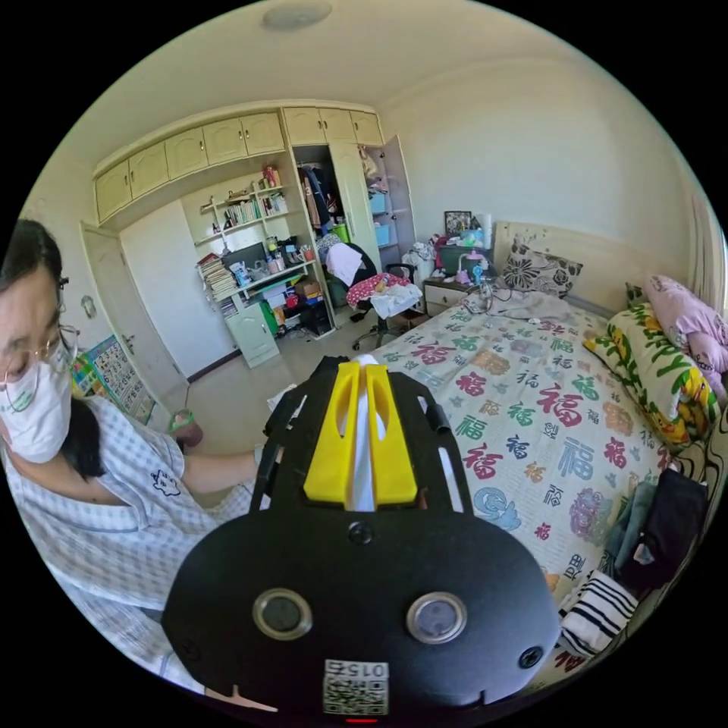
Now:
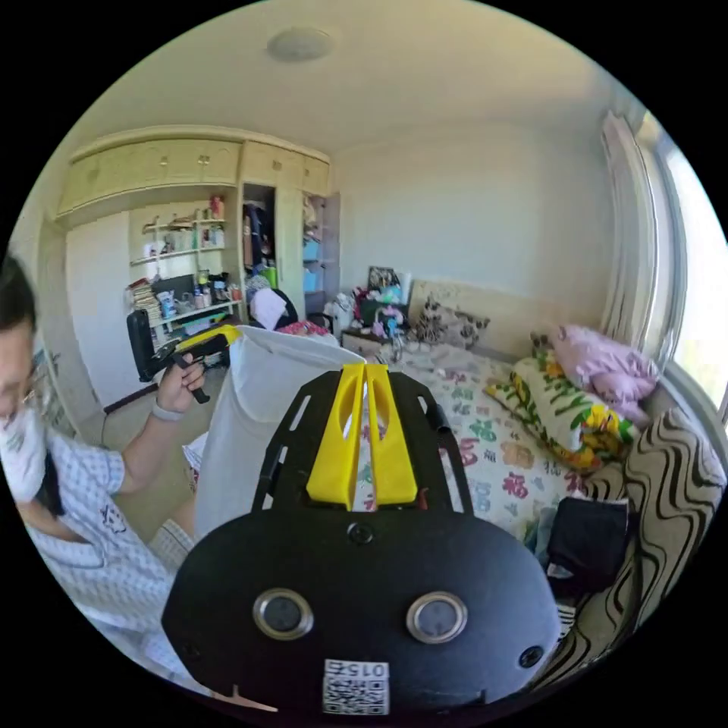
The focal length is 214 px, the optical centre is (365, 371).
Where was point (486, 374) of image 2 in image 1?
[583, 326]
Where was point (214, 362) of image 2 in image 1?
[294, 325]
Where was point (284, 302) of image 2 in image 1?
[360, 255]
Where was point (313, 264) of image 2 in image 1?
[383, 216]
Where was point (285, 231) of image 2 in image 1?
[348, 187]
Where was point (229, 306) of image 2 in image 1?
[303, 267]
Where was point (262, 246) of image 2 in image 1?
[327, 204]
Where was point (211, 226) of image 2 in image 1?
[271, 194]
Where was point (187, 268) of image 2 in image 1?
[255, 238]
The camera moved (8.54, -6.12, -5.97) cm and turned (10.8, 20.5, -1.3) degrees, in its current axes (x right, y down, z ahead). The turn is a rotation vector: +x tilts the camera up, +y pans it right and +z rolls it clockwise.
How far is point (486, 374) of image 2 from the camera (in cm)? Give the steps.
Same point in image 1: (583, 326)
Lens distortion: too large to triangulate
Depth ≈ 146.2 cm
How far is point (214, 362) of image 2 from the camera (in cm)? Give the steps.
Same point in image 1: (294, 325)
Lens distortion: too large to triangulate
Depth ≈ 239.4 cm
